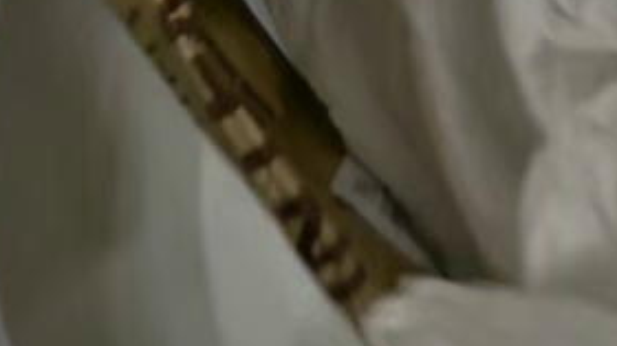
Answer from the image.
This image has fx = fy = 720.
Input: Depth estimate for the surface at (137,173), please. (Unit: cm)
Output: 11.7 centimetres
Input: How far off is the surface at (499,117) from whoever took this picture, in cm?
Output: 9.7 centimetres
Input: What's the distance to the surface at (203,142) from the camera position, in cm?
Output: 11.8 centimetres
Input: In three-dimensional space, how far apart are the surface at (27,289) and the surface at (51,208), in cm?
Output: 1.2 centimetres
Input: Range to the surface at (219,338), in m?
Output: 0.128 metres
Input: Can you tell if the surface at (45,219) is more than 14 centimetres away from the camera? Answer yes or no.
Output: no
